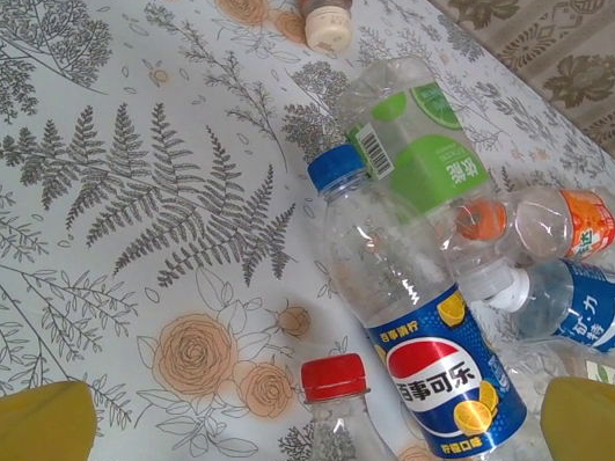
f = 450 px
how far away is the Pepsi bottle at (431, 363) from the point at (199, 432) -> 116 mm
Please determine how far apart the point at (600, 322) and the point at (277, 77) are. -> 268 mm
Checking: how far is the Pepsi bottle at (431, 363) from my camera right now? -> 222 mm
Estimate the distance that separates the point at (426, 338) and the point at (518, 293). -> 113 mm
